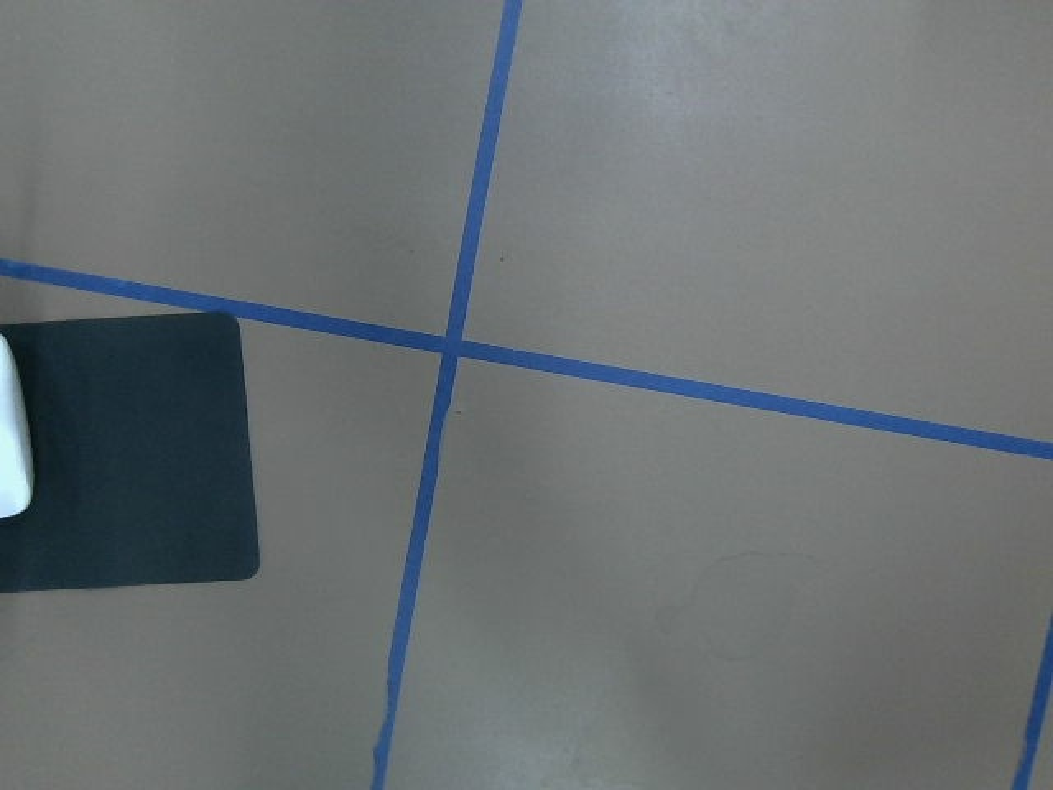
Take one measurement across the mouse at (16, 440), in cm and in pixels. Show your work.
Physical span ≈ 8.8 cm
Opposite edges: (16, 367), (16, 514)
Span in pixels = 514 - 367 = 147 px
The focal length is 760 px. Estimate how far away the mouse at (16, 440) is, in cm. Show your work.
Depth = focal length * physical span / span in pixels = 760 * 8.8 / 147 = 45.5 cm
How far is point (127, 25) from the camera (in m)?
0.45
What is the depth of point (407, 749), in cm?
47.9
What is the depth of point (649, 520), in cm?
46.9
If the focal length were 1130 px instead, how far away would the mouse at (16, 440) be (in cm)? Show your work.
Depth = focal length * physical span / span in pixels = 1130 * 8.8 / 147 = 67.6 cm
